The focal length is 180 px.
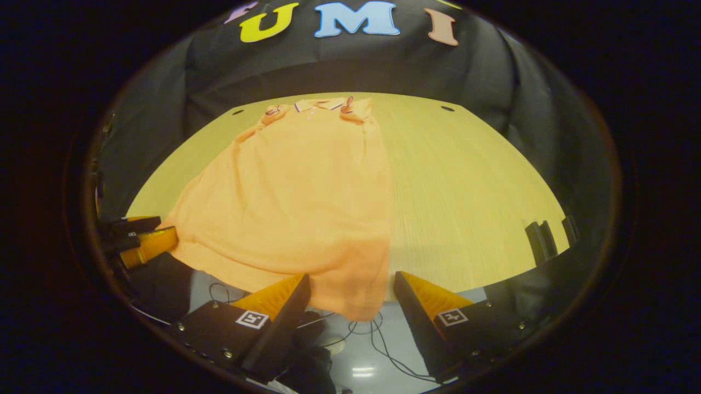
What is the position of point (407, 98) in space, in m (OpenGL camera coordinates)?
(0.218, 0.452, -0.542)

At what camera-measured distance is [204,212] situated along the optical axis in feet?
0.586

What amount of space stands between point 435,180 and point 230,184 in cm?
29.3

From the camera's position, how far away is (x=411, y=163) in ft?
0.809

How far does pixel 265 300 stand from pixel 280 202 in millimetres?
132

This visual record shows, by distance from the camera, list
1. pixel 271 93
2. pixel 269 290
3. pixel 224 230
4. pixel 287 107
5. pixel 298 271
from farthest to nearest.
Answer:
1. pixel 271 93
2. pixel 287 107
3. pixel 224 230
4. pixel 298 271
5. pixel 269 290

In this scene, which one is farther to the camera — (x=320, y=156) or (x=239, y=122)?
(x=239, y=122)

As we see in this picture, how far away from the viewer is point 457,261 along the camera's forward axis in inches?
5.61

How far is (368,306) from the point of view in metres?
0.123

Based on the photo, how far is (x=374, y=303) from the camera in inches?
4.87

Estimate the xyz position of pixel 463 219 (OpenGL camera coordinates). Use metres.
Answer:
(0.133, -0.024, -0.177)

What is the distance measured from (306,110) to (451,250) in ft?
1.650

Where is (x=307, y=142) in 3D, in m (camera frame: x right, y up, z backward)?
(-0.078, 0.121, -0.289)

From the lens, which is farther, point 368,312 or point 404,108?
point 404,108

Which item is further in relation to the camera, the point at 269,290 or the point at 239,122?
the point at 239,122

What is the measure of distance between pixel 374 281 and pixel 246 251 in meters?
0.129

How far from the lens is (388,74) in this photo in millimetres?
520

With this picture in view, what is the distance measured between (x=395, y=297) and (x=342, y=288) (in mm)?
48

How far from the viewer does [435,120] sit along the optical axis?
15.17 inches

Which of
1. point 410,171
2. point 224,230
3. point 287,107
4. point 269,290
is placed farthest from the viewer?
point 287,107

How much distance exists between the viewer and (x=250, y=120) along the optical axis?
1.411 ft

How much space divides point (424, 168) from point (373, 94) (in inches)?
21.38

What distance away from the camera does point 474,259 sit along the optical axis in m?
0.141
